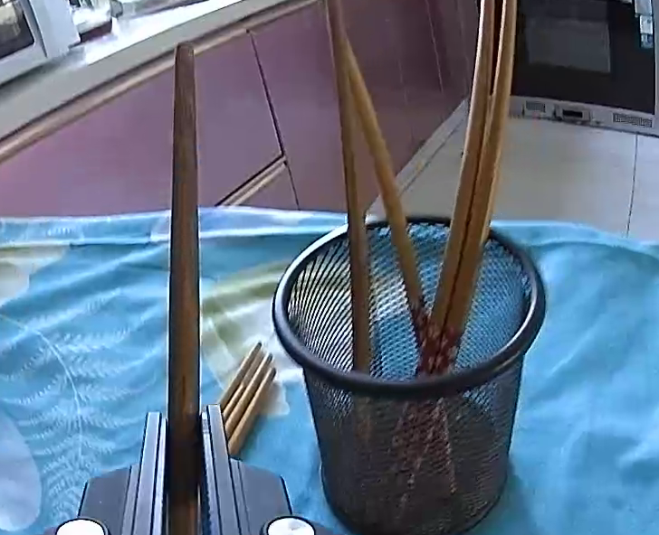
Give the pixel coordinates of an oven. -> (573, 29)
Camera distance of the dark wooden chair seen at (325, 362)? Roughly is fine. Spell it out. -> No dark wooden chair visible
